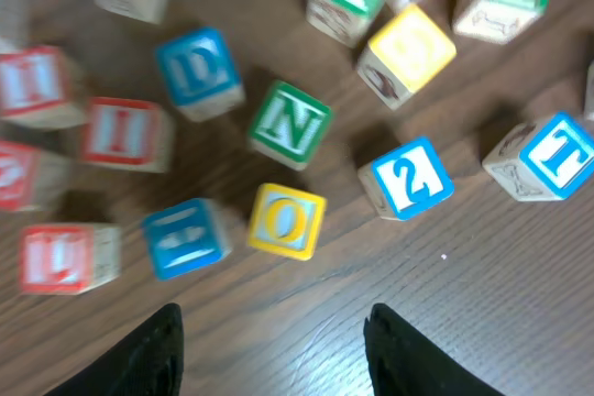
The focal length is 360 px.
Suppose the image were accidentally flipped top-to-bottom. On which side of centre would the yellow-faced wooden cube at (409, 51) then be, left or right?
(A) right (B) left
A
From the camera's viewpoint, would 'go left of the block at (195, 59)' be a good hint for finding the yellow-faced wooden cube at (409, 51)?
(A) yes (B) no
B
Suppose the image is mirrored so that its left and right trade places. Is the block at (195, 59) then on the right or left side?
(A) left (B) right
B
